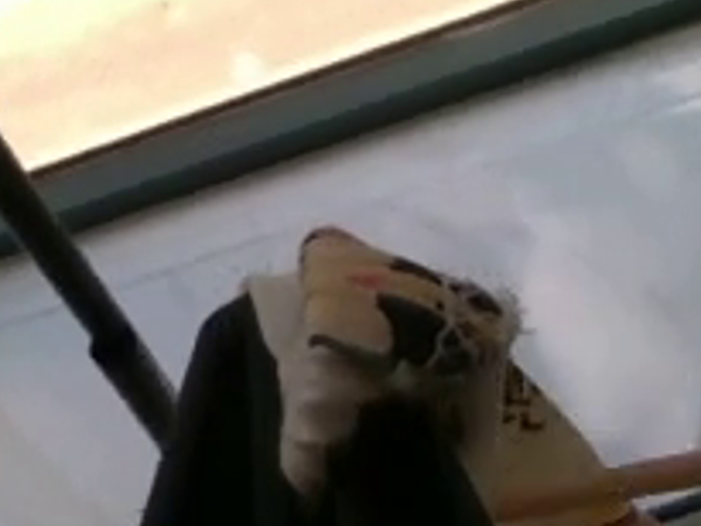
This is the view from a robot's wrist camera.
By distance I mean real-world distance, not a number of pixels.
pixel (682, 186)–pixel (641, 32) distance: 0.2 m.
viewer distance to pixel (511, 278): 1.4 m.
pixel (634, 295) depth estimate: 1.3 m.
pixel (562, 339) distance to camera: 1.3 m.
